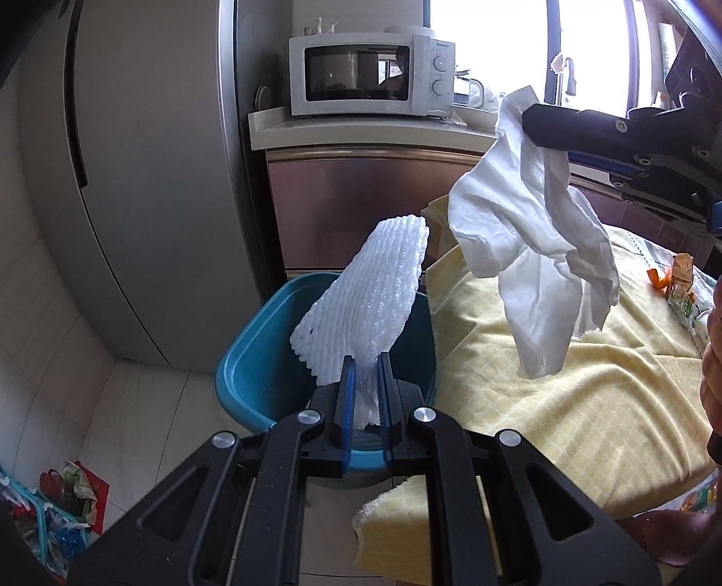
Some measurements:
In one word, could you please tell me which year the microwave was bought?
Unknown
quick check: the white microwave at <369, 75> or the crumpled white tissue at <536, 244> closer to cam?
the crumpled white tissue
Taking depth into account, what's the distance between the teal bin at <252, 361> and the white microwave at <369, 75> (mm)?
715 mm
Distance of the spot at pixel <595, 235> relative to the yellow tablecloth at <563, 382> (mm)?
126 mm
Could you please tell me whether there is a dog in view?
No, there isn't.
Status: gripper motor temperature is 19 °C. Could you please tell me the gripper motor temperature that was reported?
The reported gripper motor temperature is 19 °C.
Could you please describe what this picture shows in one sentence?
In a kitchen, a black gripper holds a piece of white ribbed foam packaging over a bin, while another gripper on the right holds a crumpled white tissue above a yellow cloth.
